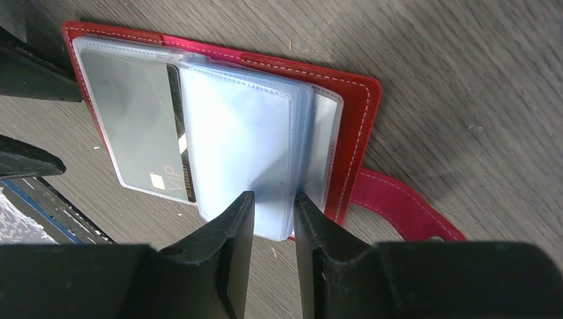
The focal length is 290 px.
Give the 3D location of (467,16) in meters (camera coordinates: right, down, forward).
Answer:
(0.057, -0.044, 0.086)

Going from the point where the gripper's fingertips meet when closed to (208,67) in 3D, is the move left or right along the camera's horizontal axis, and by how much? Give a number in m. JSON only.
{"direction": "left", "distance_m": 0.026}

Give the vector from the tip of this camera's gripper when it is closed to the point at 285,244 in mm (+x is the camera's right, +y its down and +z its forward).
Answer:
(7, 33, 32)

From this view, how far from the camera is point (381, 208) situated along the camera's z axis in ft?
0.421

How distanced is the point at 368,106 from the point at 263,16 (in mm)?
53

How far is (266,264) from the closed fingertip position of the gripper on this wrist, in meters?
0.077

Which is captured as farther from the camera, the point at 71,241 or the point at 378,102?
the point at 71,241

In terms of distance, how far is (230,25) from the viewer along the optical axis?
118 millimetres

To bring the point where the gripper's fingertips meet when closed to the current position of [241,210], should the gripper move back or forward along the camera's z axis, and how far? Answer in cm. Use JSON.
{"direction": "back", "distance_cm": 3.6}

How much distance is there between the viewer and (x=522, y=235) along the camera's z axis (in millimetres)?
117

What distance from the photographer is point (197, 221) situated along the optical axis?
0.209m

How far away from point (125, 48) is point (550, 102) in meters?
0.164

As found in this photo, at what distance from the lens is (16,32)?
0.174 meters

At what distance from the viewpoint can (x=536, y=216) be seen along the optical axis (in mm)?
110

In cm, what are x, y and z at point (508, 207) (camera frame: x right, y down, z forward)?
(9.2, 1.8, 11.3)

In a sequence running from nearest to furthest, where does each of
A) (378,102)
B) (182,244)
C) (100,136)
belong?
(182,244) < (378,102) < (100,136)

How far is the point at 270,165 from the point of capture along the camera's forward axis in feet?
0.433

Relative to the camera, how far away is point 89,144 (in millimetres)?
210

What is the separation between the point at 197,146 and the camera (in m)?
0.142

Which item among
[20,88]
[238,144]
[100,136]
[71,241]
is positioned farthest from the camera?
[71,241]

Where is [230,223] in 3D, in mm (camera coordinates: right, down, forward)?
(-16, 21, 98)

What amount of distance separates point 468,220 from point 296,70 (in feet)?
0.319

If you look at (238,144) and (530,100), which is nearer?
(530,100)

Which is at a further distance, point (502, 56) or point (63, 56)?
point (63, 56)

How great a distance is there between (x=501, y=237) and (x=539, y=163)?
0.125 ft

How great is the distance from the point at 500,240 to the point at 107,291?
14.7 cm

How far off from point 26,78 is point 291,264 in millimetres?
190
